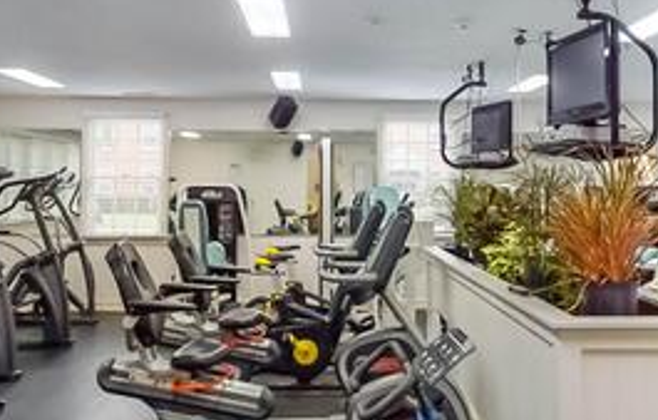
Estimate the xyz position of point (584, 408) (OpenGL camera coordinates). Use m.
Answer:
(0.91, -0.71, -2.48)

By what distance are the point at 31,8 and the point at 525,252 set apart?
320 centimetres

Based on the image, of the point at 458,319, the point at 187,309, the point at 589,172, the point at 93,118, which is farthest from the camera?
the point at 93,118

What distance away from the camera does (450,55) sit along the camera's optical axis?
17.8ft

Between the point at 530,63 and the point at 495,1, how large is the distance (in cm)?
195

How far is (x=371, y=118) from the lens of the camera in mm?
7928

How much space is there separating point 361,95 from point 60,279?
3829mm

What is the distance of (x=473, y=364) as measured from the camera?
12.5 ft

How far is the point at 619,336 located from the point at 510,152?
2.62m

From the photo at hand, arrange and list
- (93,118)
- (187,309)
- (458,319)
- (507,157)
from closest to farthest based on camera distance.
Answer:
(187,309)
(458,319)
(507,157)
(93,118)

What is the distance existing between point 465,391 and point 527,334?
125 cm

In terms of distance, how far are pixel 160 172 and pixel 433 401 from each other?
5919mm

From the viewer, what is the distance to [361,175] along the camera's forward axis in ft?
26.1

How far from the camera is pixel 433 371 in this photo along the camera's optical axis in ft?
6.84

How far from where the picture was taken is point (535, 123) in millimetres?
8308

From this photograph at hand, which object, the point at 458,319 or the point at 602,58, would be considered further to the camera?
the point at 458,319

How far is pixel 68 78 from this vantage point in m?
6.16

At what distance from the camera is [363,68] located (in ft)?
19.3

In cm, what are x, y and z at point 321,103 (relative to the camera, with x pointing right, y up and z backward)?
(-13, 131, -780)

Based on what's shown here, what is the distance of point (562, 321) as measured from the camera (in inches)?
96.5

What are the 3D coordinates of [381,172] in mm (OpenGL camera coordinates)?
(595, 474, -7980)

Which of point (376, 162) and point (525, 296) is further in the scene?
point (376, 162)

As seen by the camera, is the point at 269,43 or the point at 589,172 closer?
the point at 589,172
